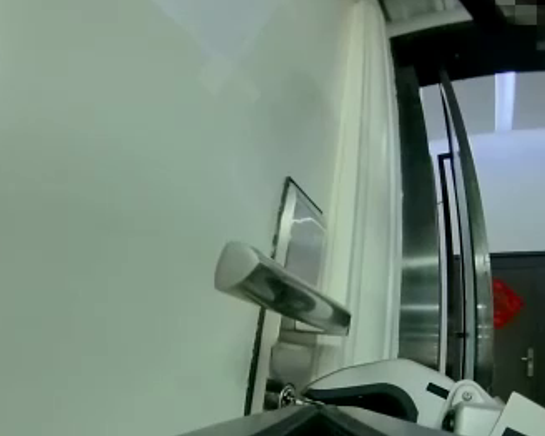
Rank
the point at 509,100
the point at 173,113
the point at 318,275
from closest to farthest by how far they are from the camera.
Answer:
the point at 173,113 < the point at 318,275 < the point at 509,100

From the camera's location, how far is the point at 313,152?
299mm

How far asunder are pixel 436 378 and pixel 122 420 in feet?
0.606

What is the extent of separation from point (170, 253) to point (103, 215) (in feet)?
0.137

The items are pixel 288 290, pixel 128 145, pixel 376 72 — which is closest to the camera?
pixel 288 290

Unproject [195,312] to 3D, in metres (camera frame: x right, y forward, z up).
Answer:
(-0.049, 0.145, -0.056)

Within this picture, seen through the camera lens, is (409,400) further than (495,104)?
No

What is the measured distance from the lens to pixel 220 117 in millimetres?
195

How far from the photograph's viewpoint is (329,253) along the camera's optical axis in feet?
0.900

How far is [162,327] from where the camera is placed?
5.01 inches

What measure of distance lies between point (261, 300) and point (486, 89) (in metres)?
4.252

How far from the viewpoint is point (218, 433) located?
2.63 inches

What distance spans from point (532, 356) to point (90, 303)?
4047 millimetres

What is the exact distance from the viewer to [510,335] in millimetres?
2128

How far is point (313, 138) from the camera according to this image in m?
0.305

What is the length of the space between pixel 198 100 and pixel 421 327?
0.609 metres

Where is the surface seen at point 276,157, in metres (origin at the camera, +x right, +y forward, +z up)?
(0.003, 0.241, 0.057)

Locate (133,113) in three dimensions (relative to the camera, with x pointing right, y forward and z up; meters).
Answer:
(-0.079, 0.141, 0.062)

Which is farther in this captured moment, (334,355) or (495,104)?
(495,104)

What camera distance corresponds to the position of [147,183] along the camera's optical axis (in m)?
0.142

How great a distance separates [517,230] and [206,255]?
384.8cm

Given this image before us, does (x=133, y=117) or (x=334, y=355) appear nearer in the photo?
(x=133, y=117)

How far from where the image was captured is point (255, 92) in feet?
0.766
